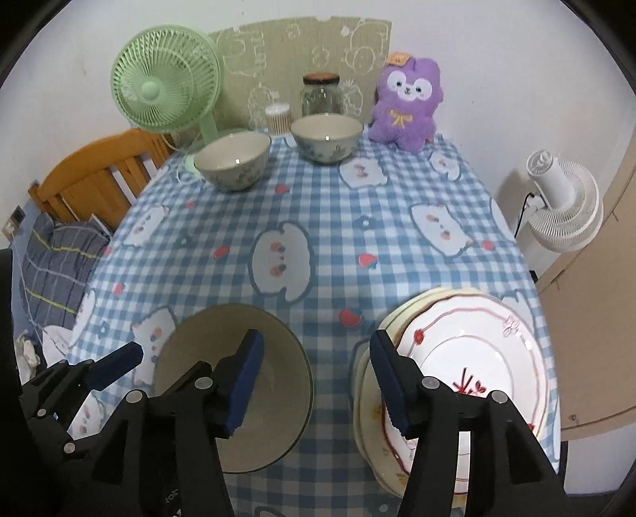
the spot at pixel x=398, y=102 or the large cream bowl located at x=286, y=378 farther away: the spot at pixel x=398, y=102
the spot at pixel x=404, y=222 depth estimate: 31.7cm
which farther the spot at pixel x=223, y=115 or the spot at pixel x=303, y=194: the spot at pixel x=223, y=115
